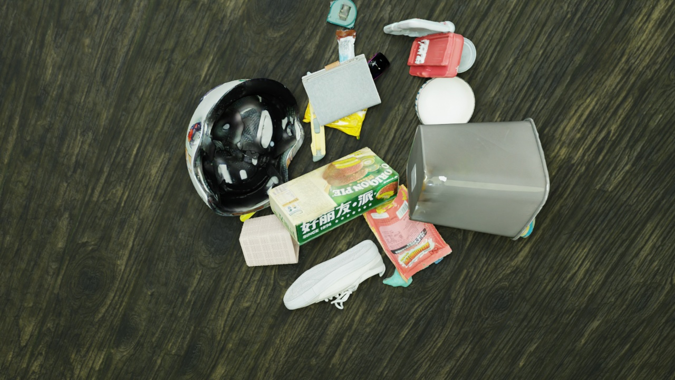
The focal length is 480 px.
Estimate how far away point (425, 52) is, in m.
0.84
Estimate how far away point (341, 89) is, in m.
0.92
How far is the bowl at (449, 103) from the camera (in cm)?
98.5
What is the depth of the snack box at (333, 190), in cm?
95.9
